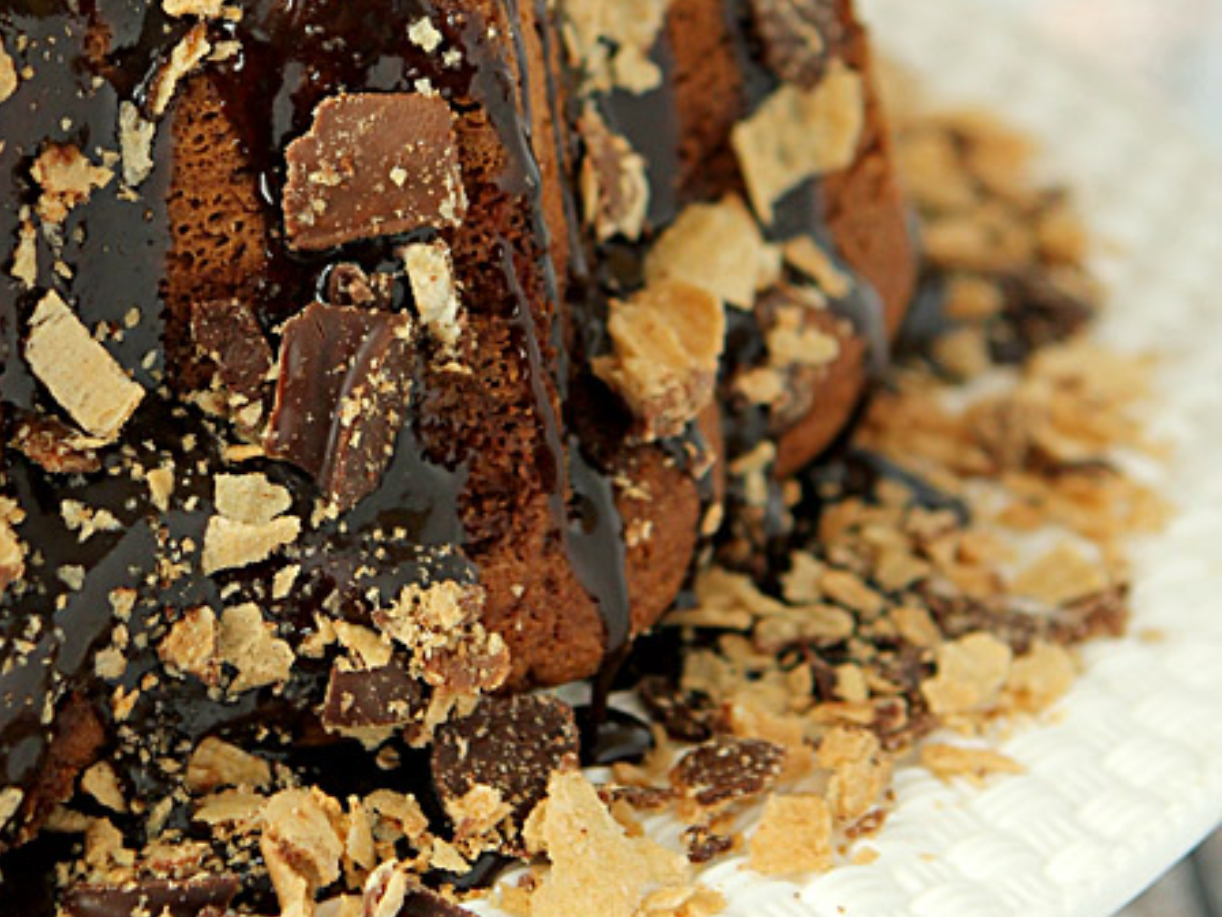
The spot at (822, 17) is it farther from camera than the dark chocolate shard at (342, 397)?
Yes
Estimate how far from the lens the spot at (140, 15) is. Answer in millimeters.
Close to 443mm.
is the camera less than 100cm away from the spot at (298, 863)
Yes
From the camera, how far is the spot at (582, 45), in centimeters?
Maybe 48.8cm.
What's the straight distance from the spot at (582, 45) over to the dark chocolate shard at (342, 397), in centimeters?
Around 6.4cm.
